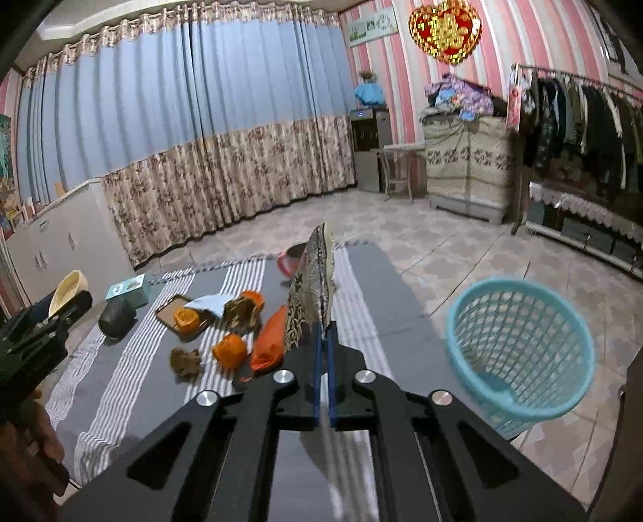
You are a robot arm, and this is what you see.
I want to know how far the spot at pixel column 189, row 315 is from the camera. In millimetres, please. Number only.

367

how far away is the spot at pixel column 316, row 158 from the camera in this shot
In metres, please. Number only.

2.728

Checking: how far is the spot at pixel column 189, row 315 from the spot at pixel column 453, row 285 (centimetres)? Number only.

116.7

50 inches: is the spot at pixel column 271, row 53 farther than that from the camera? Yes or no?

yes

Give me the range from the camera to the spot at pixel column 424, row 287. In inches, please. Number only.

45.6

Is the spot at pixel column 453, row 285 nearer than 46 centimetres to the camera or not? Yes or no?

no

